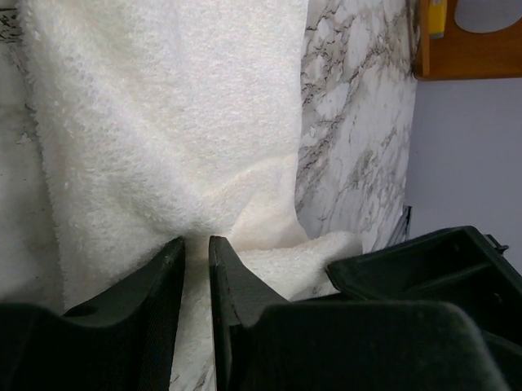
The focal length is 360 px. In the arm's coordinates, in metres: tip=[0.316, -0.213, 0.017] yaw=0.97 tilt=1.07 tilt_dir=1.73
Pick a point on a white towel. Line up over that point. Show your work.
White towel: at (166, 75)
Spot straight below the gripper: (191, 243)
Offset right in the image ≈ -0.016 m
Offset up in the image ≈ 0.066 m
Image right, in the arm's axes = (cos(yaw), sin(yaw)) = (cos(0.97), sin(0.97)) = (0.565, 0.825)
Image up, in the arm's axes = (-sin(yaw), cos(yaw)) = (-0.825, 0.565)
Move = offset right × image right + offset up × image up = -0.016 × (0.565, 0.825) + 0.066 × (-0.825, 0.565) = (-0.063, 0.024) m
New position = tip + move = (0.316, -0.213) + (-0.063, 0.024) = (0.253, -0.189) m
Distance to move = √((-0.063)² + 0.024²) = 0.067 m
Lined up already (within 0.02 m)? 0.067 ≥ 0.02, so no
